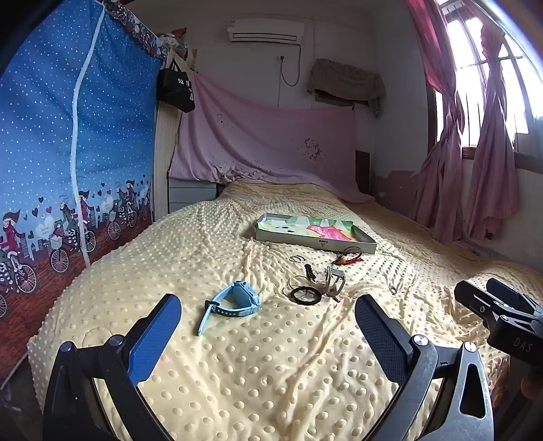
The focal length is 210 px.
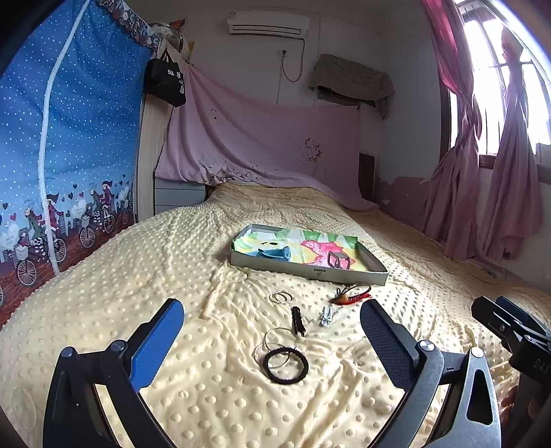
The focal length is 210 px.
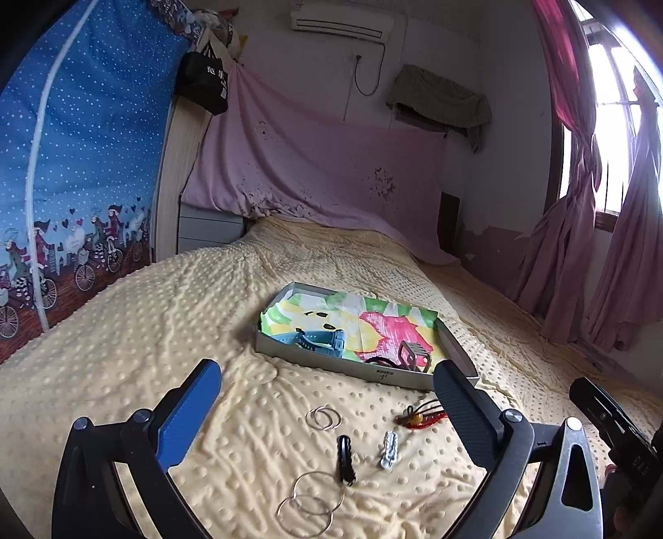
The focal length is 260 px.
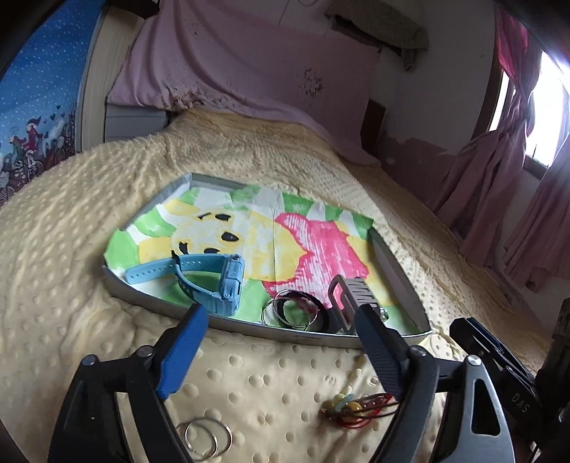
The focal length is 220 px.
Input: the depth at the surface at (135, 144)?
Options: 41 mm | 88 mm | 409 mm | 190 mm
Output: 409 mm
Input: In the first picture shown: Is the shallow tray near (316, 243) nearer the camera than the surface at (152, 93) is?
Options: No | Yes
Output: Yes
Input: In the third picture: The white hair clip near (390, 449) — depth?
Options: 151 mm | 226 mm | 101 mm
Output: 226 mm
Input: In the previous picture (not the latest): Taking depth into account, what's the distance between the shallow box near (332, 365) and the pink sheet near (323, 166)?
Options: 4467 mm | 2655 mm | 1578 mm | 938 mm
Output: 1578 mm
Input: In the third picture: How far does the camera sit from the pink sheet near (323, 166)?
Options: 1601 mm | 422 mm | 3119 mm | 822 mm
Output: 1601 mm
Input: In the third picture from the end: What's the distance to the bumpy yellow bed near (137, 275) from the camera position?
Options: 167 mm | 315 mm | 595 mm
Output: 315 mm
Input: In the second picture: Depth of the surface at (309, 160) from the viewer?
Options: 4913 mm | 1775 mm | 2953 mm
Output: 1775 mm
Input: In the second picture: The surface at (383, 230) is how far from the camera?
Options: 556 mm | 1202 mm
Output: 1202 mm
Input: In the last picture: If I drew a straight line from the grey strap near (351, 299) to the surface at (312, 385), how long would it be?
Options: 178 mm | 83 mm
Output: 83 mm
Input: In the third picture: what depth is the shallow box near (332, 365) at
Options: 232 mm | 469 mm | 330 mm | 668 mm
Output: 330 mm
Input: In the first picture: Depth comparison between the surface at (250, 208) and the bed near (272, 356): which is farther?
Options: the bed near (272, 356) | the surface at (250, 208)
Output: the surface at (250, 208)
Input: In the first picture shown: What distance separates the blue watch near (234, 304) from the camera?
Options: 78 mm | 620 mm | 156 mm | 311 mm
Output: 311 mm
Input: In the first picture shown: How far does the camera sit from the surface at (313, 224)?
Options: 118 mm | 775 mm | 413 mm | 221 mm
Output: 775 mm
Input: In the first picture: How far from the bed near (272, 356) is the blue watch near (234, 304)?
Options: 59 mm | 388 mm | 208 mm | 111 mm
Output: 111 mm
